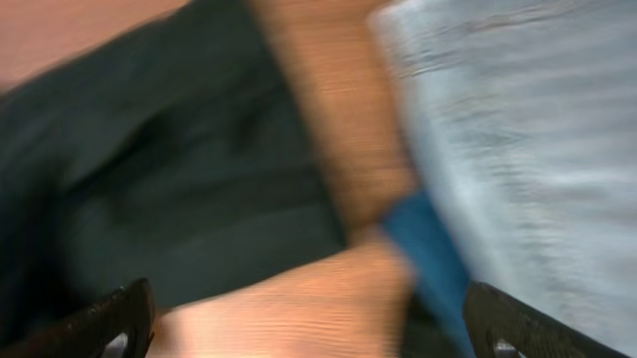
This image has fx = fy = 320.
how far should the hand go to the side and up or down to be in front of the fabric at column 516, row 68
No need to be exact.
It needs 12 cm right and 5 cm up.
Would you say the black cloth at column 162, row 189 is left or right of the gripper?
I'm going with left.
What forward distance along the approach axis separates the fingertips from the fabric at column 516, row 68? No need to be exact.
Something like 14 cm.
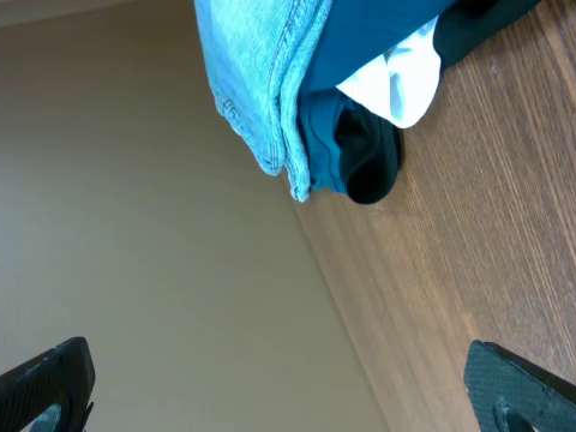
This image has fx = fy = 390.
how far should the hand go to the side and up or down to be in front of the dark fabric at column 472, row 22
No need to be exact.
It needs 7 cm right and 8 cm up.
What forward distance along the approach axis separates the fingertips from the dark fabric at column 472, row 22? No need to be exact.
Something like 9 cm.
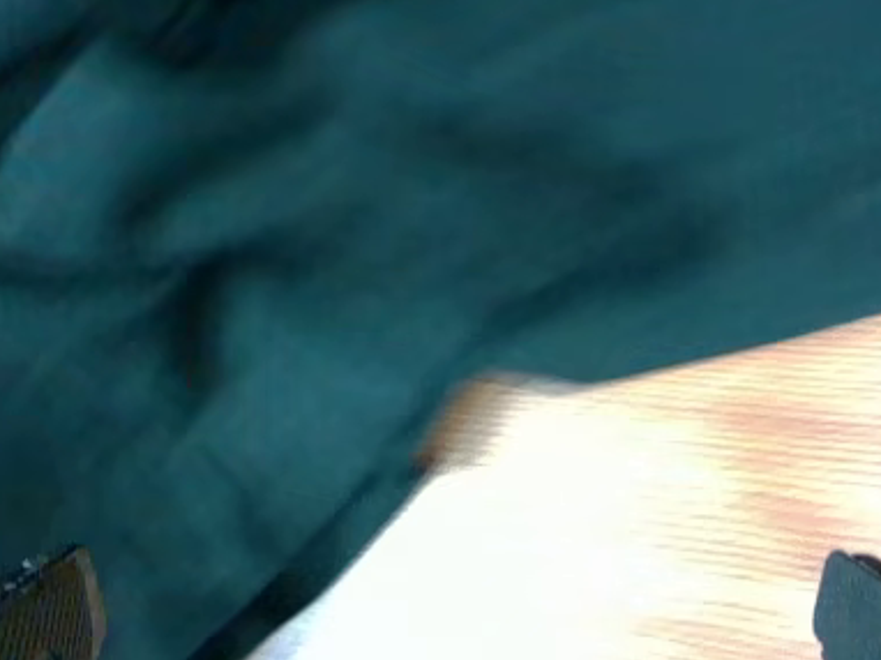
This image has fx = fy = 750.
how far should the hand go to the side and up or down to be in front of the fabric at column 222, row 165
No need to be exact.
It needs 8 cm left and 2 cm up.
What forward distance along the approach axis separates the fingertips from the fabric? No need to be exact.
Something like 15 cm.
